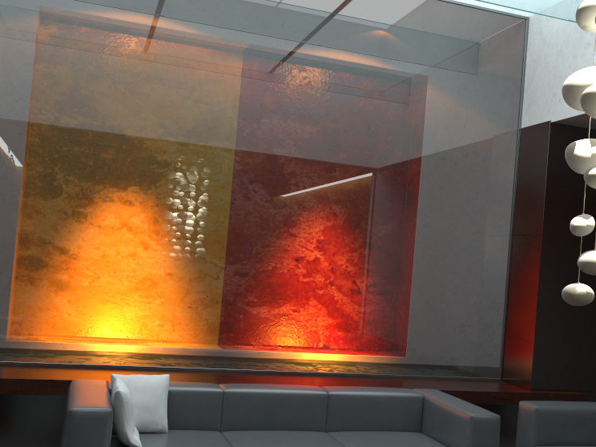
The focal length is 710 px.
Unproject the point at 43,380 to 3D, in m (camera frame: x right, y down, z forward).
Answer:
(-1.76, 1.09, 4.95)

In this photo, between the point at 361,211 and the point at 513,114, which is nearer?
the point at 361,211

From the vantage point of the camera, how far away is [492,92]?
6.71m

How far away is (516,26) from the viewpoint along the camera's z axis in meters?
6.81

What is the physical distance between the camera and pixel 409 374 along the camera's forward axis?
6382 millimetres

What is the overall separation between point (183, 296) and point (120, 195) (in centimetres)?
95

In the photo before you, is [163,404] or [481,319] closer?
[163,404]

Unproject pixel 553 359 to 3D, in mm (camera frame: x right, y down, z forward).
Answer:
(2283, 1215, 6264)

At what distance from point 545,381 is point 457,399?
5.27ft

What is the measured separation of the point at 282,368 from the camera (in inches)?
238

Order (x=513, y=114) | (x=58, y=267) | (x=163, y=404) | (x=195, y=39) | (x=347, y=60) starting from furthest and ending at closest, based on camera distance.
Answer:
(x=513, y=114) > (x=347, y=60) > (x=195, y=39) > (x=58, y=267) > (x=163, y=404)

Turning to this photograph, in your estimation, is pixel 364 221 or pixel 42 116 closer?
pixel 42 116

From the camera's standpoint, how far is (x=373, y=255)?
6.31 m

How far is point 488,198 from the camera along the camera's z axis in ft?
21.9

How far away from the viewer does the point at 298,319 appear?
610cm

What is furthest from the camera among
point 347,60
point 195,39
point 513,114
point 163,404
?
point 513,114

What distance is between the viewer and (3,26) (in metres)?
5.50

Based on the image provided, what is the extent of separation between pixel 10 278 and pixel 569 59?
497cm

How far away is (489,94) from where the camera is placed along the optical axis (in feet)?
22.0

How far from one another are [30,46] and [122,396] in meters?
2.95

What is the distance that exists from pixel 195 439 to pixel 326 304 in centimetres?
205

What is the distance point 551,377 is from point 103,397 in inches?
157

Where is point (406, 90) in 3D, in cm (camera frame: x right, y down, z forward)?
(99, -121, 646)
